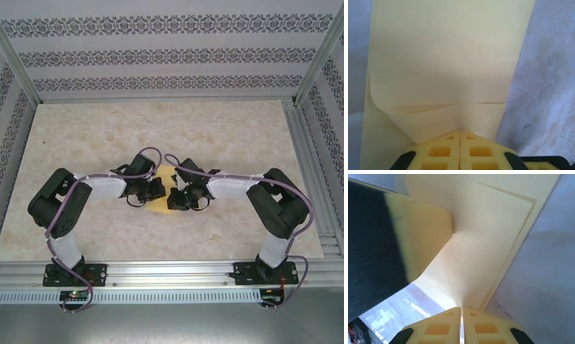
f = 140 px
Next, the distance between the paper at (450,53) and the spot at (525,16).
About 6.8 cm.
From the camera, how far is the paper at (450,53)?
Its depth is about 7.5 cm.
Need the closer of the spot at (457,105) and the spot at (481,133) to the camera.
The spot at (457,105), it seems.
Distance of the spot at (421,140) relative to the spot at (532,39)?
Close to 11.2 cm.
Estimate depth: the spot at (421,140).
7.9 cm from the camera.
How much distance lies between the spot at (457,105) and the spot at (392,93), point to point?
Approximately 3.9 cm.
